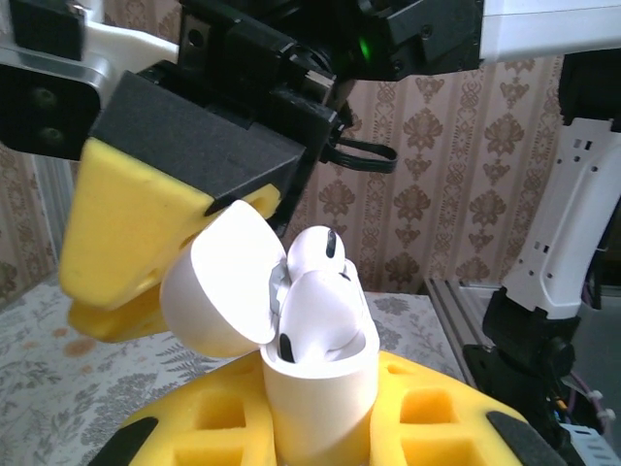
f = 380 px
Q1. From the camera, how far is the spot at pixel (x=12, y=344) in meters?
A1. 0.522 m

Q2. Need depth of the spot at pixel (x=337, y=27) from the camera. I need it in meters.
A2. 0.210 m

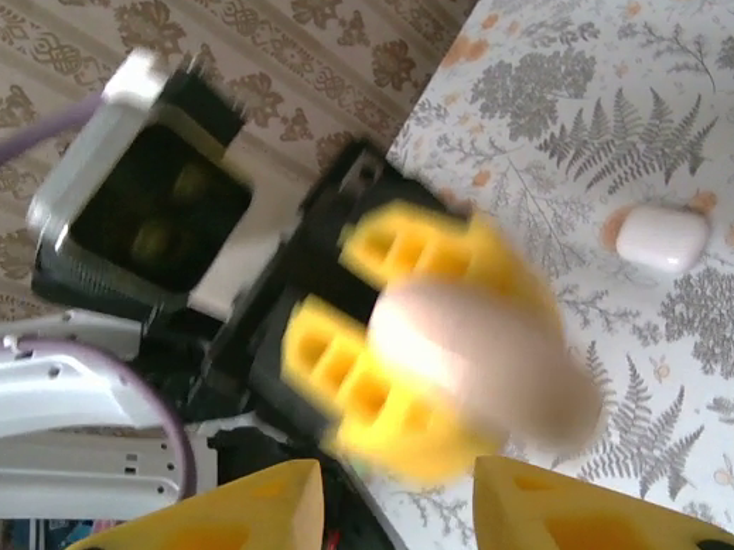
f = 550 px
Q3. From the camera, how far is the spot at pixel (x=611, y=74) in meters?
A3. 0.489 m

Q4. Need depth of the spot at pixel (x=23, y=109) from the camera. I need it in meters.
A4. 0.580 m

